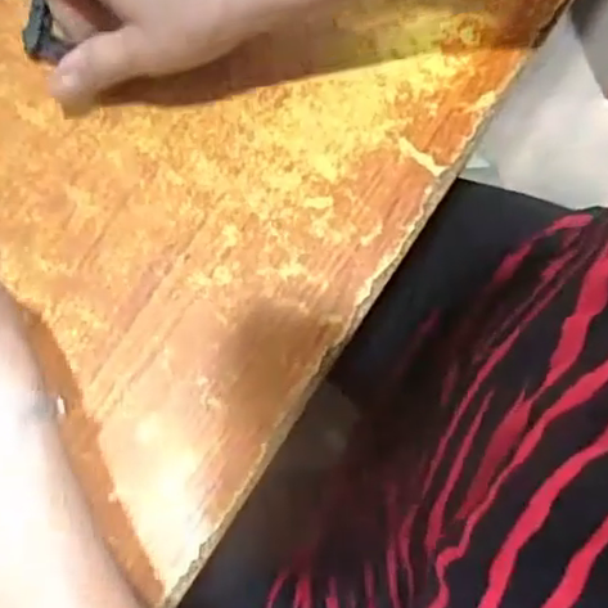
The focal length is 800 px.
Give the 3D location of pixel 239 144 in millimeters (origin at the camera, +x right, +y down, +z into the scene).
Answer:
(-33, -80, 400)

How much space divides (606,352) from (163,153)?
0.236 meters

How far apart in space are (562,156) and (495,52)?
2.414 ft

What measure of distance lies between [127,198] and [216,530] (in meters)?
0.165

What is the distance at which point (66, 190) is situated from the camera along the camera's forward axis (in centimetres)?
39.3

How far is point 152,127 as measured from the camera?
0.403m

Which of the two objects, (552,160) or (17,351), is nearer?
(17,351)

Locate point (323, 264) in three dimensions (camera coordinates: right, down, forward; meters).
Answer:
(0.009, -0.019, 0.388)

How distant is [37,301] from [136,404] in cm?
7.1

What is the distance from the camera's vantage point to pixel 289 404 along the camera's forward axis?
0.370 meters

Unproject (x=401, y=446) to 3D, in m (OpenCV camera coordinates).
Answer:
(0.057, 0.084, 0.483)

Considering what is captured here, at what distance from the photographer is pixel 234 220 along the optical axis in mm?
391

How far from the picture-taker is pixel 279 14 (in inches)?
13.48

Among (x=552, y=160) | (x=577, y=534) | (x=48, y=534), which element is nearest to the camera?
(x=577, y=534)

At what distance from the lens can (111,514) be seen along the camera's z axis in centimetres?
35.5

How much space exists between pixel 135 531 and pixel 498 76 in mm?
282

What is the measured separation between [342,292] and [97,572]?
17.2cm

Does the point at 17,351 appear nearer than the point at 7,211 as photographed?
Yes

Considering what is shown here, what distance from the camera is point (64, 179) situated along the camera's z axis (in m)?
0.394

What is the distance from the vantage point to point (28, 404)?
282 mm

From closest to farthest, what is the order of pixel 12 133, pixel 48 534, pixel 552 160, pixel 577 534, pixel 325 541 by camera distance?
pixel 577 534, pixel 48 534, pixel 12 133, pixel 325 541, pixel 552 160

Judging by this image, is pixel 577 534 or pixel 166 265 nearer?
pixel 577 534

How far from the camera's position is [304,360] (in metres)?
0.376
